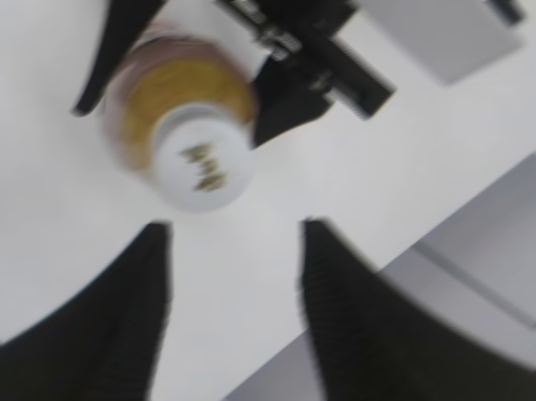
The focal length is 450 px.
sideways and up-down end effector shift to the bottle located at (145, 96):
0.036 m left; 0.022 m up
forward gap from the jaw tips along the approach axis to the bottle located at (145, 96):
0.079 m
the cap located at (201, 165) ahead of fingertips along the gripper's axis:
0.033 m
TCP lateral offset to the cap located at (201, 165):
0.011 m left
